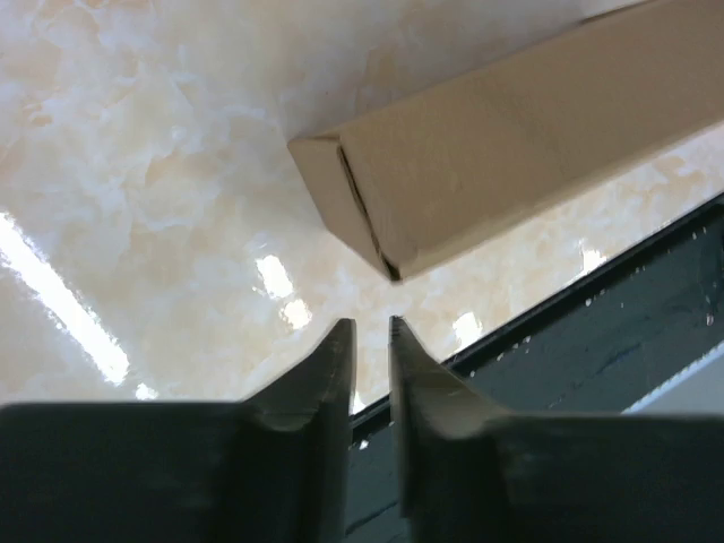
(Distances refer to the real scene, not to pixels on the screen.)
The estimated distance from pixel (65, 423) to pixel (601, 235) is 32.7 cm.
In this image, the depth of pixel (386, 123) is roughly 13.2 cm.
Of the two, pixel (65, 423) and pixel (299, 251), the farther is pixel (299, 251).
Behind pixel (313, 69), at a greater camera distance, sits pixel (601, 235), by 9.2 cm.
Pixel (442, 34) lies at a distance from pixel (313, 69) of about 7.0 cm.
The distance between the lens and pixel (442, 34) is 22.4 cm.
The estimated depth of pixel (299, 455) from the camera is 4.7 cm.
